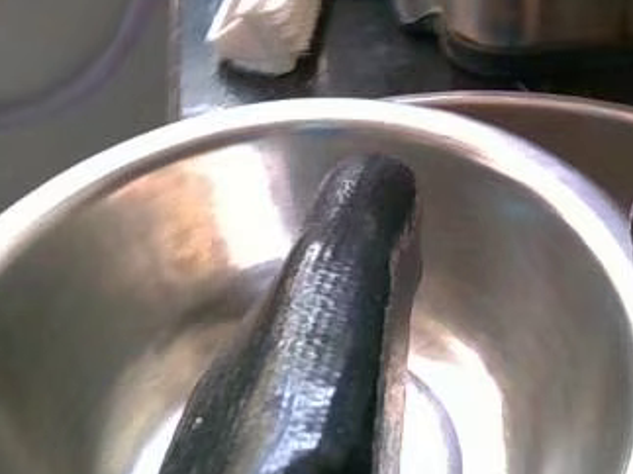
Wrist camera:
Tell me how far into the scene the surface at (535, 271) sits, measured from the camera.
0.146 meters

Tell me how far into the scene the steel bowl @ (183, 345) sits, measured from the camera.
0.167 meters

Tell me how far into the scene the surface at (512, 453) sits, measured from the camera.
0.149 meters

Tell me how far into the scene the surface at (122, 214) sits, measured from the camera.
0.160 meters

Tell me how far into the scene the surface at (324, 126) sits, measured from the camera.
0.163 meters

Tell me how far into the scene the surface at (167, 183) sits, measured from the camera.
0.163 meters

which one is more distant the surface at (330, 200) or the surface at (571, 245)
the surface at (571, 245)

